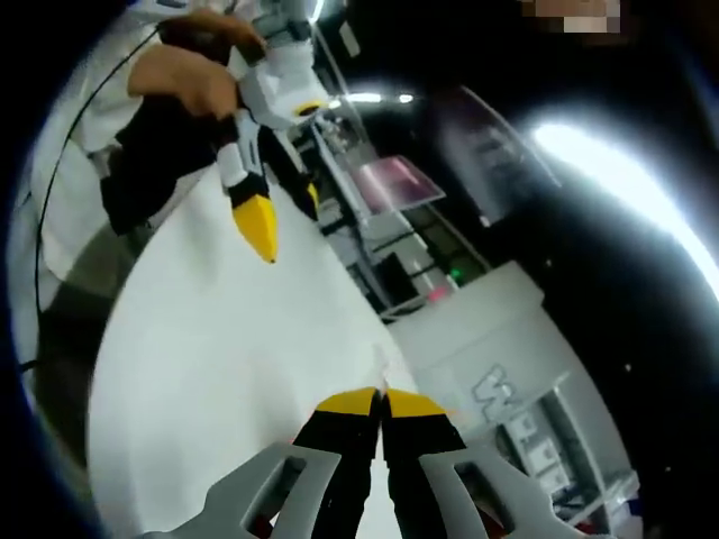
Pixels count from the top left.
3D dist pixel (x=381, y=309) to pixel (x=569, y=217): 2.6 m.
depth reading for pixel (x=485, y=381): 2.5 m.
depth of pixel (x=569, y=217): 2.0 m.
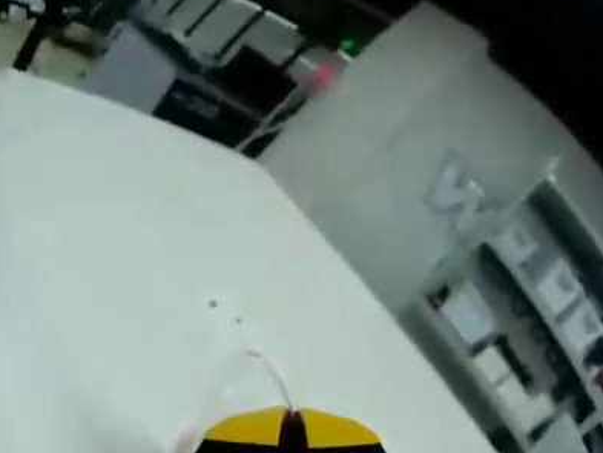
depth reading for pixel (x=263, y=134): 2.7 m.
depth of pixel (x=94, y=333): 0.2 m.
